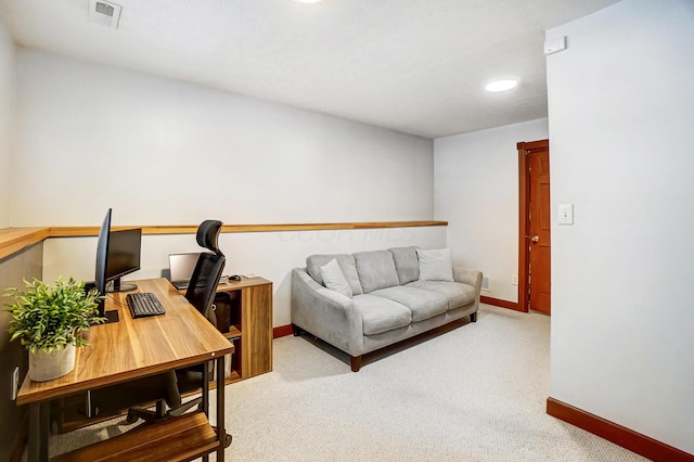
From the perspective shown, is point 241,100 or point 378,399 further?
point 241,100

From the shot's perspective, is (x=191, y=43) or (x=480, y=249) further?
(x=480, y=249)

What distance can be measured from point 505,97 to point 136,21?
10.1 feet

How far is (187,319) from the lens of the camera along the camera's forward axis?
1600 mm

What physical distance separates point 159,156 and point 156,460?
2.28 metres

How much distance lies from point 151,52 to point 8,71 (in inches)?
32.3

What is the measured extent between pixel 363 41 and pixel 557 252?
1810 millimetres

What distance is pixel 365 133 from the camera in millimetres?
4199

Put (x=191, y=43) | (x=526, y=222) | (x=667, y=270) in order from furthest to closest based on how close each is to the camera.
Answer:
(x=526, y=222)
(x=191, y=43)
(x=667, y=270)

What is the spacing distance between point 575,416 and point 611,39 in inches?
83.7

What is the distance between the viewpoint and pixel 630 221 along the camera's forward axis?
1727mm

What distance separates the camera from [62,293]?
3.61 ft

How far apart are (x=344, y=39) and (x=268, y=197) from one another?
1711 mm

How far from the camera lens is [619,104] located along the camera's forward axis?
1745mm

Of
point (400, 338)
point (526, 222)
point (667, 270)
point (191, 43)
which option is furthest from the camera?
point (526, 222)

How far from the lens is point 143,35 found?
210 centimetres

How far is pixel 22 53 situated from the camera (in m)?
2.25

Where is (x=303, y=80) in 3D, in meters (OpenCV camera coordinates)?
(-0.37, -1.28, 2.82)

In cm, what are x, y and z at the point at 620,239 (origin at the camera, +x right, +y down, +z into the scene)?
(146, 4, 176)

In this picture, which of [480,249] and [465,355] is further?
[480,249]

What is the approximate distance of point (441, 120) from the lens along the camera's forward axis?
13.3 feet

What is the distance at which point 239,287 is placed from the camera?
253 centimetres

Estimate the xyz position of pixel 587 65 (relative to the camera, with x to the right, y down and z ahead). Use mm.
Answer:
(1349, -929, 1855)
